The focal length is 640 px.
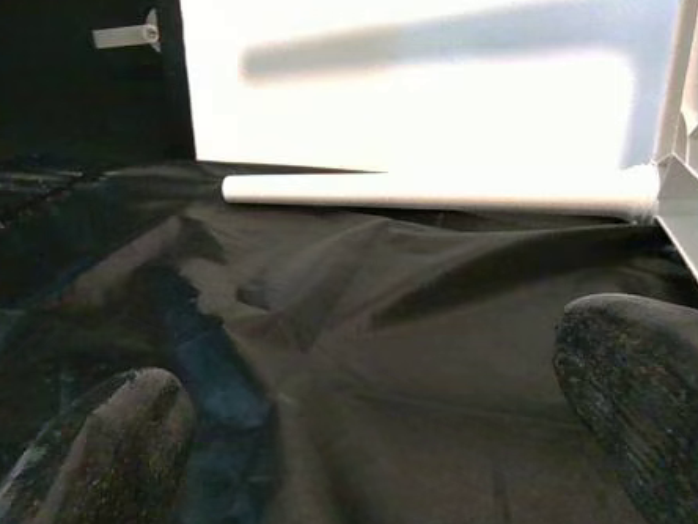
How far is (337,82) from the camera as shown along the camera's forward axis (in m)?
0.683

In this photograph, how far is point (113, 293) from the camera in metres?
0.458

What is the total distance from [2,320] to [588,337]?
412 millimetres

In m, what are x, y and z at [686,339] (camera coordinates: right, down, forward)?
(0.040, 0.009, 0.078)

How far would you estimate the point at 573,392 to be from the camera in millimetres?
100

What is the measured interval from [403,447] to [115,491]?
26.3 cm

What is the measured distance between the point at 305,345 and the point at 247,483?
126 mm

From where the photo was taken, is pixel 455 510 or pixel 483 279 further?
pixel 483 279

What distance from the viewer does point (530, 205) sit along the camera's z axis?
574mm

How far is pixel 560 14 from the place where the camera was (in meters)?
0.608

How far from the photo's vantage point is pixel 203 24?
0.706 metres

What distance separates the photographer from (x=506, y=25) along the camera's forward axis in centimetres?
62.3

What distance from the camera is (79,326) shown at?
411 millimetres

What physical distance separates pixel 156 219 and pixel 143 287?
145 millimetres

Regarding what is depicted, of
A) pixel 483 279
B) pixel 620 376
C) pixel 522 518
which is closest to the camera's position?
pixel 620 376

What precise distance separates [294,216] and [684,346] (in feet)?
1.797

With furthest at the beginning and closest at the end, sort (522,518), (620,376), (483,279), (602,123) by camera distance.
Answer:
(602,123)
(483,279)
(522,518)
(620,376)

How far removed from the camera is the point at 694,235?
1.454 ft

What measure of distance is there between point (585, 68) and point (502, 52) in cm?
7.9

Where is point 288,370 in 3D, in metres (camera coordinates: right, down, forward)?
(-0.036, 0.064, 0.370)

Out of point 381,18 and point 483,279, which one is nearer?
point 483,279

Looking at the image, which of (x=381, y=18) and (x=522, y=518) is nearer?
(x=522, y=518)

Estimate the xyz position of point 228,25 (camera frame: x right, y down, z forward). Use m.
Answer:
(-0.133, -0.259, 0.698)
